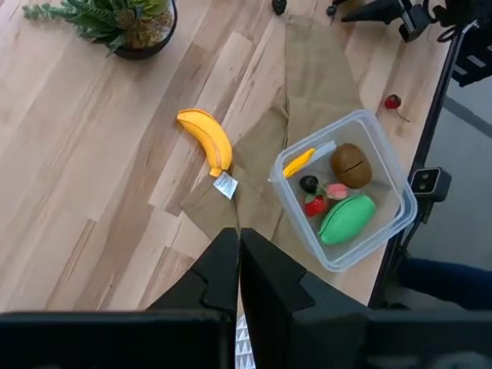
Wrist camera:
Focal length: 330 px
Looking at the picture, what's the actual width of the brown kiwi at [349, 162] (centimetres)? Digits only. 4.7
